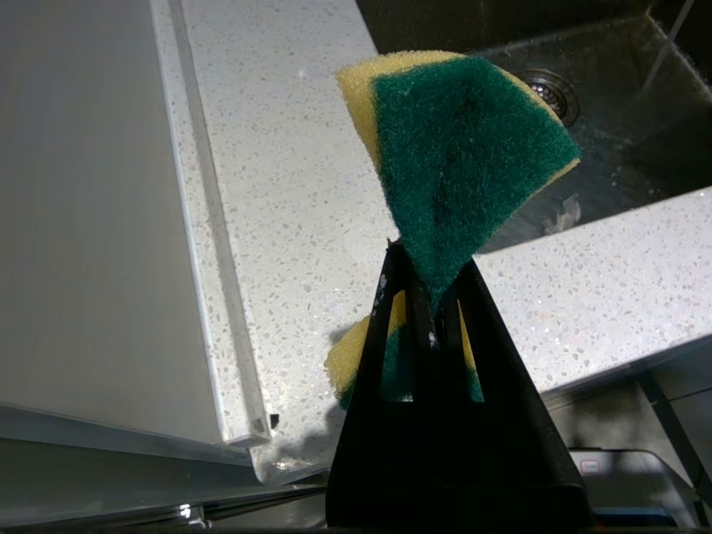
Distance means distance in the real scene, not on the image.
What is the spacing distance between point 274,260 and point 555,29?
61.5cm

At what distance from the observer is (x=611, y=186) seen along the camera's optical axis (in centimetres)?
60.8

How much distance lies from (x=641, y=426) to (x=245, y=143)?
1010 mm

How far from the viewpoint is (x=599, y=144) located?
0.642 metres

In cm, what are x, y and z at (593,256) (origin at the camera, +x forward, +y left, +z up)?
(32.2, -16.4, 0.7)

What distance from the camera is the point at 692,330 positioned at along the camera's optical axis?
0.295m

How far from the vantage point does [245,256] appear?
34.7 cm

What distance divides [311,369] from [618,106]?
613mm

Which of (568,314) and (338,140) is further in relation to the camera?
(338,140)

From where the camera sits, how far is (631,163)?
62.1cm

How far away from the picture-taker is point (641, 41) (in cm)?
70.9

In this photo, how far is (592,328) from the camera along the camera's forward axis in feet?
0.989

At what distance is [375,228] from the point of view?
0.352m

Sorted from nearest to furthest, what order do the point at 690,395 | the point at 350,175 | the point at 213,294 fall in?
the point at 213,294, the point at 350,175, the point at 690,395

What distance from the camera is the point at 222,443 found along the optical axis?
25.1cm

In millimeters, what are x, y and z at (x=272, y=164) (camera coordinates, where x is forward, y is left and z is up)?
(380, 64, 80)

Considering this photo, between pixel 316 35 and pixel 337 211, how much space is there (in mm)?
186

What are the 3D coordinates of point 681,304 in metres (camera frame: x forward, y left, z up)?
(0.303, -0.215, -0.025)

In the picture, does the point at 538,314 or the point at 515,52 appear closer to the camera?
the point at 538,314

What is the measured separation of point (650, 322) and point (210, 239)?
0.945 feet

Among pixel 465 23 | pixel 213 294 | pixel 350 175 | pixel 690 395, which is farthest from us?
pixel 690 395

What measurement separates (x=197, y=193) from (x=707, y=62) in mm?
734

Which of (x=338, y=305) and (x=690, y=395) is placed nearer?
(x=338, y=305)
